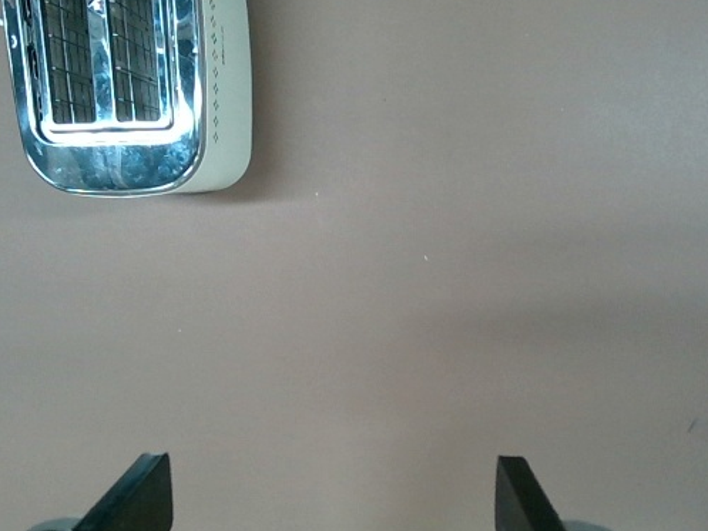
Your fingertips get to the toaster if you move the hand 19 centimeters left, 25 centimeters up and 31 centimeters forward.
